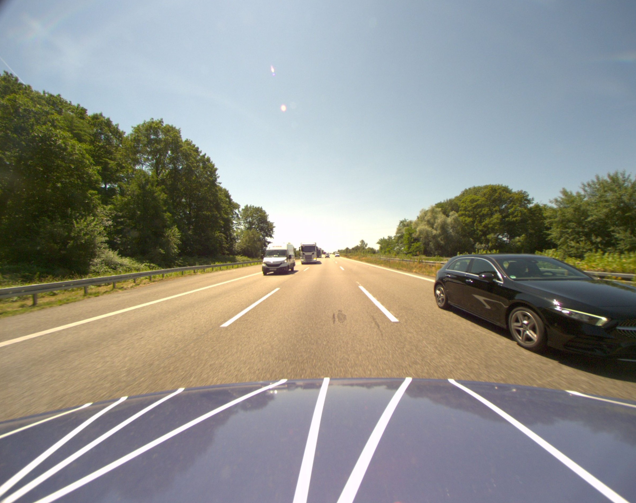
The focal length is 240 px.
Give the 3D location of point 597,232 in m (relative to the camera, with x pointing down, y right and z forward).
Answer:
(-2.34, 34.59, 28.65)

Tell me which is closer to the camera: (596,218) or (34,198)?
(34,198)

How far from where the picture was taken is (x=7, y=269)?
61.2 feet

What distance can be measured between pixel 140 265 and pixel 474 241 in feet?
264

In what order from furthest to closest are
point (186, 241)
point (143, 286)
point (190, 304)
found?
point (186, 241) → point (143, 286) → point (190, 304)

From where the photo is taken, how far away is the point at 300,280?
15477mm

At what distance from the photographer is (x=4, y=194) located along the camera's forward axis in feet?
79.9

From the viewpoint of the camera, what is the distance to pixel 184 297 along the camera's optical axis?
1031 cm

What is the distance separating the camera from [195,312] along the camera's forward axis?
7.45 m

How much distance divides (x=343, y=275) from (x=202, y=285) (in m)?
9.52

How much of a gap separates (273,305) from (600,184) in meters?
41.5

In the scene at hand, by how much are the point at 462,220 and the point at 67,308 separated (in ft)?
280

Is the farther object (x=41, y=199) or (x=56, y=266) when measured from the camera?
(x=41, y=199)

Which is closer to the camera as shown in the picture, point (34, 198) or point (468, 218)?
point (34, 198)

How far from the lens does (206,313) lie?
7287 mm

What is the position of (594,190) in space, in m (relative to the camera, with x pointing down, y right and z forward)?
(-7.61, 34.84, 29.28)

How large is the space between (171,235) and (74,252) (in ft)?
43.0

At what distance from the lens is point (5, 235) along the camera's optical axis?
2465 centimetres

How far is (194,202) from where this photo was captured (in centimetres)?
5473

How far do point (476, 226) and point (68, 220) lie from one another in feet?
293

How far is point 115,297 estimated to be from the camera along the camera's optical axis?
10912 mm

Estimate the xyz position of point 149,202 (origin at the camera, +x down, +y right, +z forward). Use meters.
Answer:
(-7.53, -26.16, 38.94)

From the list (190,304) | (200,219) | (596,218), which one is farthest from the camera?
(200,219)
